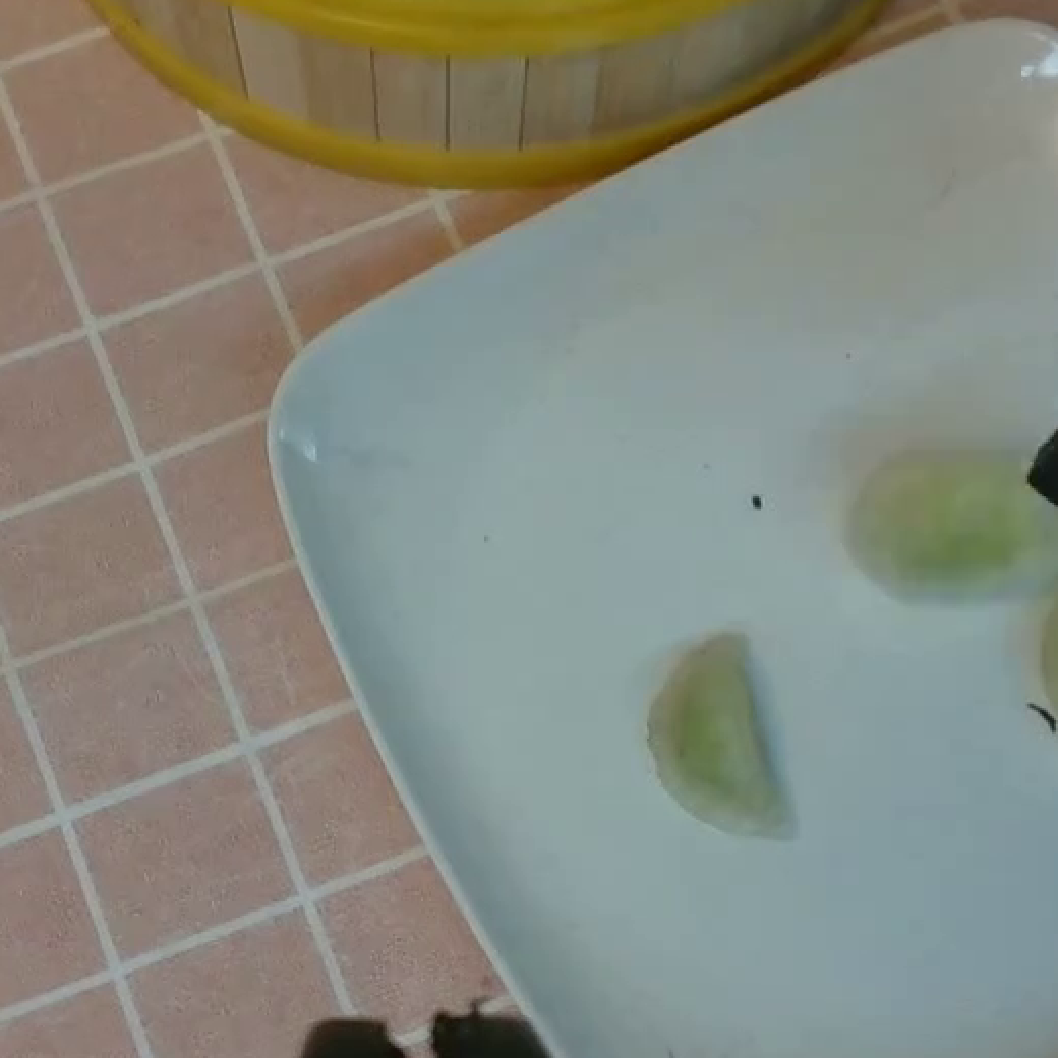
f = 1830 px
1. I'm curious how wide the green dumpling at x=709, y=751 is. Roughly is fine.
Best guess: 1 inch.
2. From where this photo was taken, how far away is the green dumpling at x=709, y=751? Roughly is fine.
Estimated at 17 inches.
